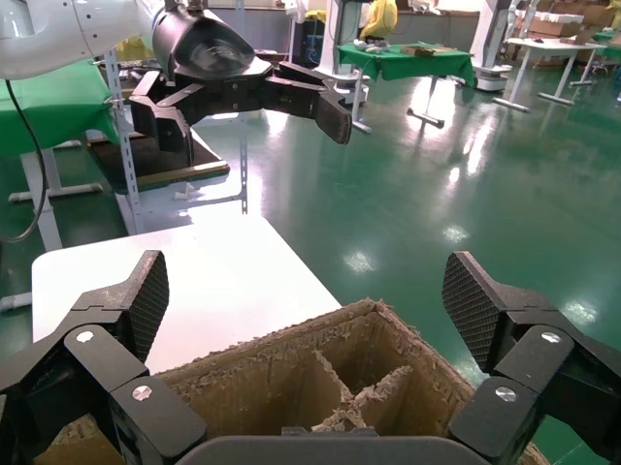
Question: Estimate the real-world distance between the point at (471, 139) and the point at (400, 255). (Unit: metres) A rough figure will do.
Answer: 1.93 metres

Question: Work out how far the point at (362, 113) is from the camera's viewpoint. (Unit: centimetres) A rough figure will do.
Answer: 428 centimetres

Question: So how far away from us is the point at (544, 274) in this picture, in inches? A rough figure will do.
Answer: 87 inches

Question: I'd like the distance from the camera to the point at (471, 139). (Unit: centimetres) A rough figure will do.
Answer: 375 centimetres

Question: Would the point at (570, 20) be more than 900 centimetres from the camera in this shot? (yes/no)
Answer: no

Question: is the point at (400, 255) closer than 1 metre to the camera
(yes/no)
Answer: no

